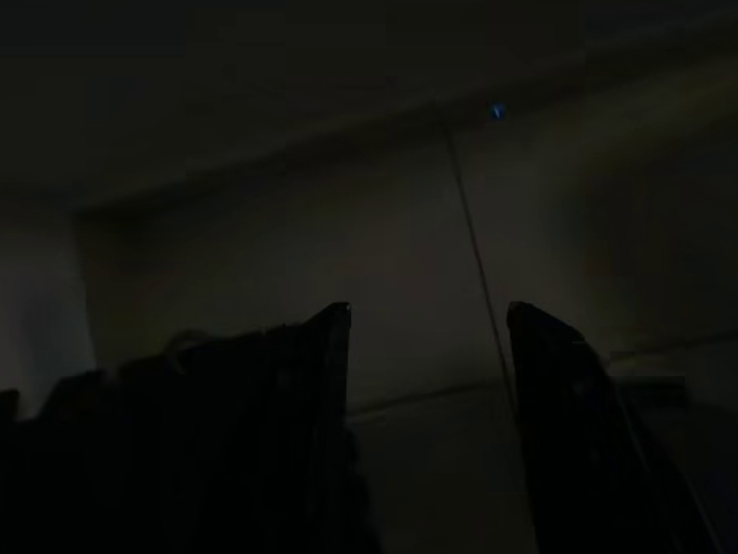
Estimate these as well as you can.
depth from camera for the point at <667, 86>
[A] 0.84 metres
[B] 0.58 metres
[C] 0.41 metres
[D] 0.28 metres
B
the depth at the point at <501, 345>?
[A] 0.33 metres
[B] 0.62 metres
B
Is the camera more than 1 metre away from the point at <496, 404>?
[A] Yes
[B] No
B
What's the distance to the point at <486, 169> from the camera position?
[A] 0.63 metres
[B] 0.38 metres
A
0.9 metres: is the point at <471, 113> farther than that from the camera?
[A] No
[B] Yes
A
